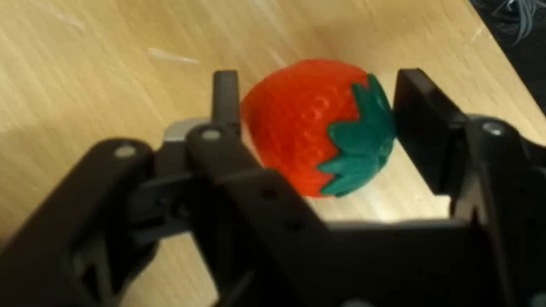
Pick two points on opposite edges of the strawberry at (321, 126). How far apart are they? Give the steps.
Real size ≈ 4.1 cm
Edge pixels: (296, 64), (350, 193)
Size in the image = √((350 − 296)² + (193 − 64)²) = 140 px
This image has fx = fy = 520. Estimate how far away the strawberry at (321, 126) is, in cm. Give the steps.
Distance from the camera = focal length × real size / size in the image = 520 × 4.1 / 140 = 15.2 cm
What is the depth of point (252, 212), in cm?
8.6
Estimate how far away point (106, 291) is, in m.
0.10
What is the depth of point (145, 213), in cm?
11.0
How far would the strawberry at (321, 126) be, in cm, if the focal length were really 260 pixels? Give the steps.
Distance from the camera = focal length × real size / size in the image = 260 × 4.1 / 140 = 7.6 cm
